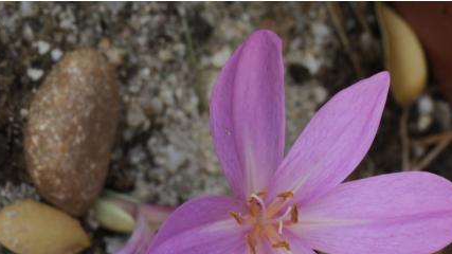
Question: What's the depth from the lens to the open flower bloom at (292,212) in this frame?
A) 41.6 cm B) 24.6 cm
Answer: B) 24.6 cm

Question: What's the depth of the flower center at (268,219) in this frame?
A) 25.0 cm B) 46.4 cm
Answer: A) 25.0 cm

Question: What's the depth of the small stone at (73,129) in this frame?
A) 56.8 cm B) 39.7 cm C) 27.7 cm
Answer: C) 27.7 cm

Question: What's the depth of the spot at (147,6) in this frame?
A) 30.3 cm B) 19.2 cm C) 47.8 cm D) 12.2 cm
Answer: A) 30.3 cm

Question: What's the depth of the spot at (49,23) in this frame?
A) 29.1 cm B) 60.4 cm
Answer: A) 29.1 cm

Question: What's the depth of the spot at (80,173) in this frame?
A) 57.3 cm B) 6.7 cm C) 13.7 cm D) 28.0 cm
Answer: D) 28.0 cm

